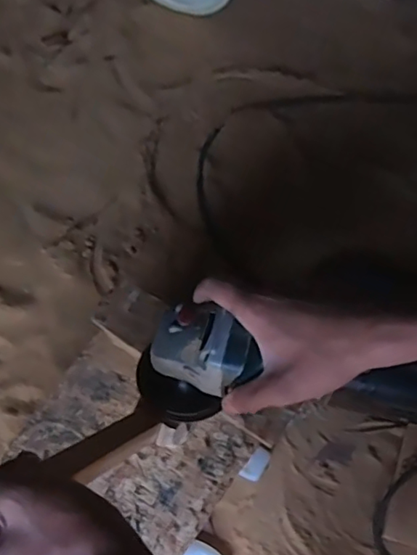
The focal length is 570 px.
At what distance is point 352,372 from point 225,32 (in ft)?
2.31

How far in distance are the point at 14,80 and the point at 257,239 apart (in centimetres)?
45.0

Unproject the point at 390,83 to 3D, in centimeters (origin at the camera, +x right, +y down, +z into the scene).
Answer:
(26.3, -27.2, 89.3)

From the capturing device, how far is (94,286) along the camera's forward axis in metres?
0.80

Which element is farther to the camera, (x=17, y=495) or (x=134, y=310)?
(x=134, y=310)

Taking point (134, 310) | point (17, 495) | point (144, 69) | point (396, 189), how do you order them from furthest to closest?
1. point (144, 69)
2. point (396, 189)
3. point (134, 310)
4. point (17, 495)

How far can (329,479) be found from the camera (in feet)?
2.27

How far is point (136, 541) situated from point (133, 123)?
0.67 m

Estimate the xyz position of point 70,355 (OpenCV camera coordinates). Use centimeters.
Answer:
(-18.7, 10.9, 76.0)

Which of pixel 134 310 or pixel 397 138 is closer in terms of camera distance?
pixel 134 310

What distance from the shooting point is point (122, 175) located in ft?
2.82

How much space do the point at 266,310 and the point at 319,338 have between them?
0.04m

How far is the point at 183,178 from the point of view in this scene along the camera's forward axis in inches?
33.80

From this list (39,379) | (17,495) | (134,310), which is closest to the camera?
(17,495)

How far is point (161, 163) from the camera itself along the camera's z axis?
2.843ft

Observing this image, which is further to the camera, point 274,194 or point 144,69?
point 144,69

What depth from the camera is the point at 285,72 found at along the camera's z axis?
919mm

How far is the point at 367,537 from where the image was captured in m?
0.67

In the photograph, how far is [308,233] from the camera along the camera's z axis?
32.03 inches

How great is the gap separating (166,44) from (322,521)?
0.73 m

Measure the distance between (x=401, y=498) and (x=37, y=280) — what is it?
0.56m

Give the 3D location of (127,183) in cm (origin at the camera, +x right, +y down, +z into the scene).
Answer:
(-11.8, -13.0, 85.5)

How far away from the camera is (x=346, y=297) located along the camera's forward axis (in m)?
0.79
